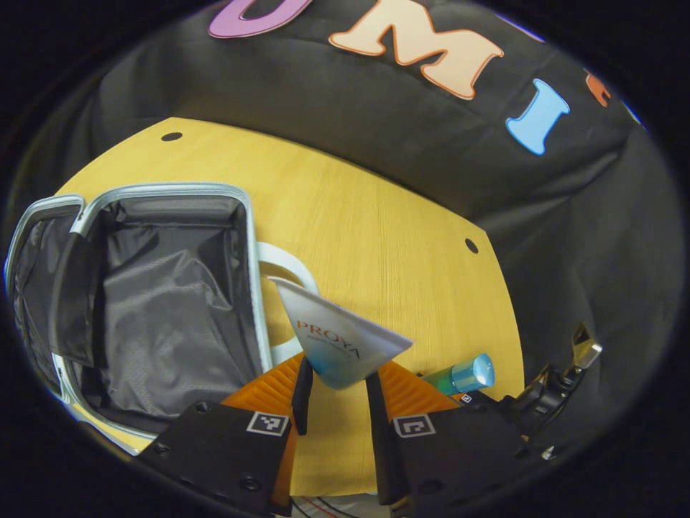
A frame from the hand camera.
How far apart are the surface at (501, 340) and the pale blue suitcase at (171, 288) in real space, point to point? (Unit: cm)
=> 60.6 centimeters
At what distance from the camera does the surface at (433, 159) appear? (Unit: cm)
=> 50.3 centimeters
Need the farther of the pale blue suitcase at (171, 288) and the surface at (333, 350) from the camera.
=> the pale blue suitcase at (171, 288)
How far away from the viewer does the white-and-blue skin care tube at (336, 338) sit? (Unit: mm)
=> 89 millimeters
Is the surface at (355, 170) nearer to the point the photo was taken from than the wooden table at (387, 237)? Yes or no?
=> no
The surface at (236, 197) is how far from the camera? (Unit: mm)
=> 255 millimeters
